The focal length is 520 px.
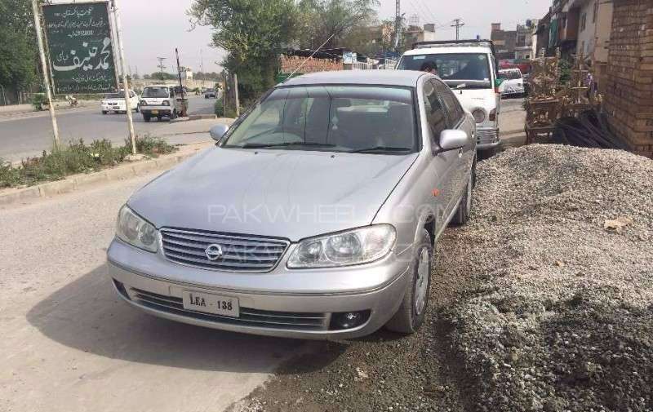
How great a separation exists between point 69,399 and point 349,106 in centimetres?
266

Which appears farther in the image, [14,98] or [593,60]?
[14,98]

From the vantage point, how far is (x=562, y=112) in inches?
399

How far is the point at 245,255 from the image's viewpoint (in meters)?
2.71

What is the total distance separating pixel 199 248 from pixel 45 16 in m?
8.75

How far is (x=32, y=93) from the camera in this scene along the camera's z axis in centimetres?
4122

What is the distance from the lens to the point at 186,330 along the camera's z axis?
3447 mm

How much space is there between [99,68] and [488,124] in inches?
280

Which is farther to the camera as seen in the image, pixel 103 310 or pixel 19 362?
pixel 103 310

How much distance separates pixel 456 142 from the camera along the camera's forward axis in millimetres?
3824

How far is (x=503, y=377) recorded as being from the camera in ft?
8.65

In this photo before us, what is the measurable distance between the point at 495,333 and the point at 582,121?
7345mm

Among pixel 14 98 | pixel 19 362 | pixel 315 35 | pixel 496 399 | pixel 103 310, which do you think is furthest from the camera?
pixel 315 35

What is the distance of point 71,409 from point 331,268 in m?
1.51

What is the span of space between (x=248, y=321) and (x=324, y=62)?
29125 mm

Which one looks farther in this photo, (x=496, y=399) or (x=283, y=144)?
(x=283, y=144)

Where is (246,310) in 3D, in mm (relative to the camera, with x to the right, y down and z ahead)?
(-423, 549, 2748)

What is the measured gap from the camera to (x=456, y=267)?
4402mm

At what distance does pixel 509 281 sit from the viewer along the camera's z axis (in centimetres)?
372

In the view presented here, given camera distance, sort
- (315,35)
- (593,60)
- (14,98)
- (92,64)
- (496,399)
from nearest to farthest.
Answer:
(496,399), (92,64), (593,60), (14,98), (315,35)

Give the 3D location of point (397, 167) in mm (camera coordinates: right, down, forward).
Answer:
(455, -245, 3332)

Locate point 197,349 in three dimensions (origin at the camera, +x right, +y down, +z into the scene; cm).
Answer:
(-80, 88, 322)

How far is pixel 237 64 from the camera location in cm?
2650
